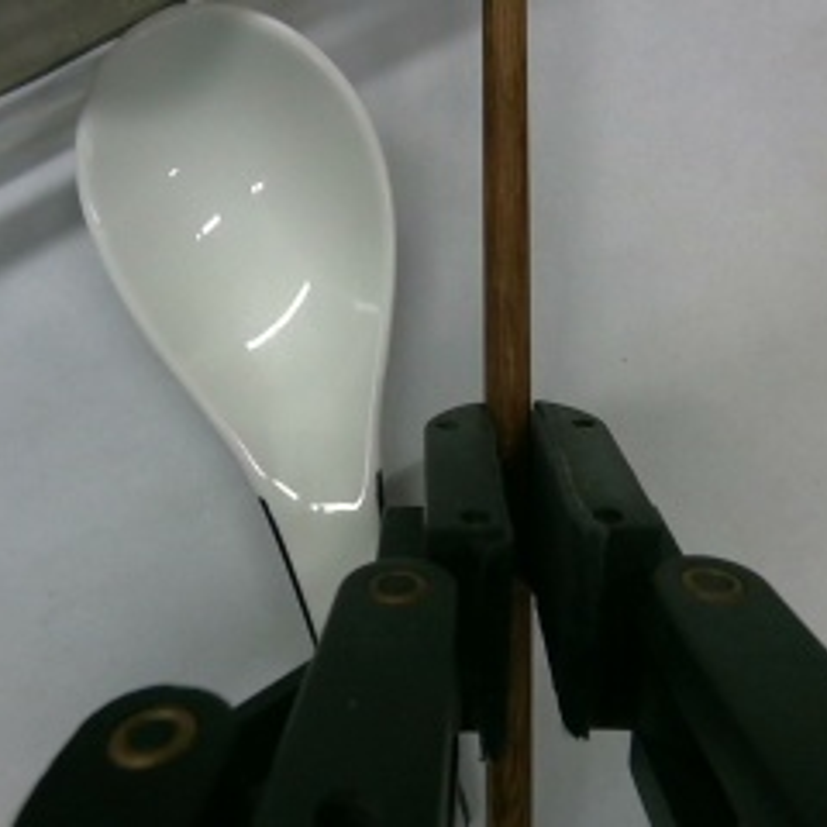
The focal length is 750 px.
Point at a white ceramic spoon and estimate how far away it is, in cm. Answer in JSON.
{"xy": [242, 260], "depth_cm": 11.1}
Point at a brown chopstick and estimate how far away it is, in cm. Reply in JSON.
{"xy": [504, 191], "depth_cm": 9.2}
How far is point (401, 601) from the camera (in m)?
0.063
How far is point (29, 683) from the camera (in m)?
0.125
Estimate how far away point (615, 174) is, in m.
0.127
